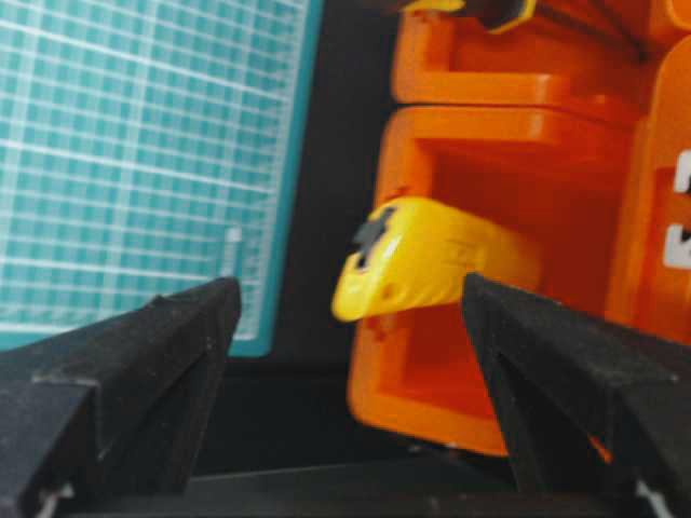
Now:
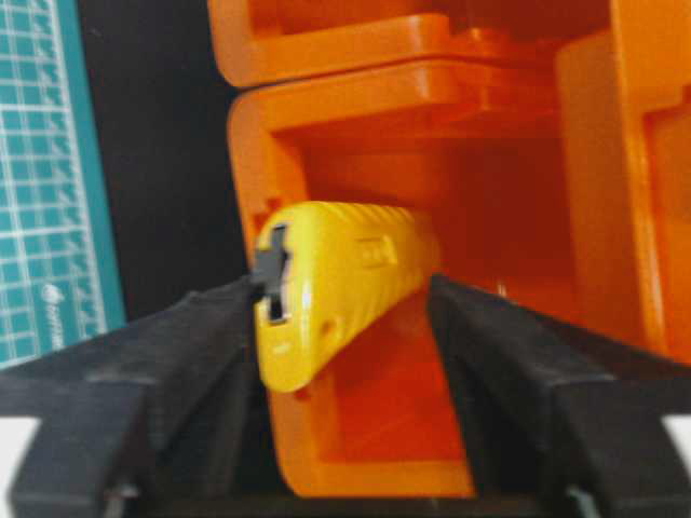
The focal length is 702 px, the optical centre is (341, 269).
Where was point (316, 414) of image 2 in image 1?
[388, 358]
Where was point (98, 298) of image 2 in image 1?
[266, 248]
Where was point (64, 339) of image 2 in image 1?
[233, 272]
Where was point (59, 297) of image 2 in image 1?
[240, 239]
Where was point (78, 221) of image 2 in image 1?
[269, 186]
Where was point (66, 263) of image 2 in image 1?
[249, 215]
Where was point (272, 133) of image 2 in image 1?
[416, 140]
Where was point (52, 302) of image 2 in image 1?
[230, 243]
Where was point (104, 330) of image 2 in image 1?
[264, 276]
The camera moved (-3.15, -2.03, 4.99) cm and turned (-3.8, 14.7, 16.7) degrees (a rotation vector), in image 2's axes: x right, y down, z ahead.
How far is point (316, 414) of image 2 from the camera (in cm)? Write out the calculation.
Match in image 1: (388, 358)
Lens distortion: small
With the camera's turn undone = (388, 358) rotated by (3.8, -14.7, -16.7) degrees = (226, 321)
Shift in y = 321 - 414 = -93 px
Pixels from centre = 321 - 269 = 52 px
Depth = (focal length * move down - pixels from centre * move ahead) / shift = (702 * (-2.03) - 52 * 4.99) / (-93) = (-1425.06 - 259.48) / (-93) = -1684.54 / (-93) = 18.1 cm
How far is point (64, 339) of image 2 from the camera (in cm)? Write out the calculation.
Match in image 1: (233, 272)
Lens distortion: small
With the camera's turn undone = (233, 272) rotated by (3.8, -14.7, -16.7) degrees = (38, 285)
Shift in y = 285 - 339 = -54 px
Pixels from centre = 285 - 269 = 16 px
Depth = (focal length * move down - pixels from centre * move ahead) / shift = (702 * (-2.03) - 16 * 4.99) / (-54) = (-1425.06 - 79.84) / (-54) = -1504.9 / (-54) = 27.9 cm
